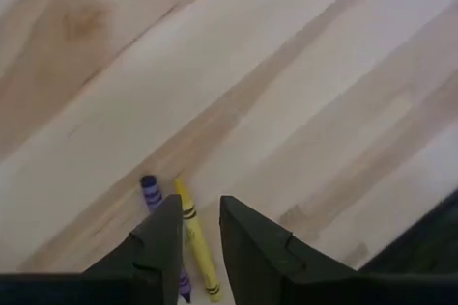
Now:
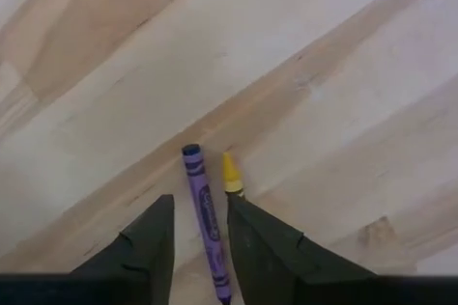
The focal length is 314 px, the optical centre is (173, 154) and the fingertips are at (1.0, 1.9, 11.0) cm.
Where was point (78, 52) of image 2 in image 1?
[30, 107]
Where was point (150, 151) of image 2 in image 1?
[109, 188]
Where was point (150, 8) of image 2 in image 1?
[100, 60]
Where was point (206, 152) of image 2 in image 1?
[159, 181]
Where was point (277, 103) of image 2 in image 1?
[214, 133]
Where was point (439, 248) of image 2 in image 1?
[332, 218]
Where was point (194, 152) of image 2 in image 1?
[152, 183]
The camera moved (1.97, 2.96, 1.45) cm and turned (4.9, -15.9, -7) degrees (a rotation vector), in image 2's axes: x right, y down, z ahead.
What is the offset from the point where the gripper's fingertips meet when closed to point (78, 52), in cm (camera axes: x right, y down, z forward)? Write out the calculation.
Same point in image 1: (30, 107)
Lens distortion: small
Without the rotation = (30, 107) rotated by (-4.9, 15.9, 7) degrees = (131, 126)
Disparity in y = 126 − 52 = 74 px
Pixels from centre = 126 − 154 = -28 px
Depth = (focal length × move down − pixels from centre × move ahead) / disparity = (314 × 2.96 − (-28) × 1.45) / 74 = (929.44 − (-40.6)) / 74 = 970.04 / 74 = 13.1 cm
Right of the camera = (x − centre x) × depth / focal length = (78 − 173) × 13.1 / 314 = -4.0 cm
Down from the camera = (y − centre y) × depth / focal length = (52 − 154) × 13.1 / 314 = -4.3 cm
From the fingertips = (right, down, depth) − fingertips = (-4.0, -4.3, 13.1) − (1.0, 1.9, 11.0) = (-5.0, -6.2, 2.1) cm
Between the fingers? no
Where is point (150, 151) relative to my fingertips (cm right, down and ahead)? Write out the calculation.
Same point in image 1: (109, 188)
Lens distortion: small
Without the rotation = (109, 188) rotated by (-4.9, 15.9, 7) degrees = (191, 212)
Disparity in y = 212 − 151 = 61 px
Pixels from centre = 212 − 154 = 58 px
Depth = (focal length × move down − pixels from centre × move ahead) / disparity = (314 × 2.96 − 58 × 1.45) / 61 = (929.44 − 84.1) / 61 = 845.34 / 61 = 13.9 cm
Right of the camera = (x − centre x) × depth / focal length = (150 − 173) × 13.9 / 314 = -1.0 cm
Down from the camera = (y − centre y) × depth / focal length = (151 − 154) × 13.9 / 314 = -0.1 cm
From the fingertips = (right, down, depth) − fingertips = (-1.0, -0.1, 13.9) − (1.0, 1.9, 11.0) = (-2.0, -2.0, 2.9) cm
Between the fingers? no
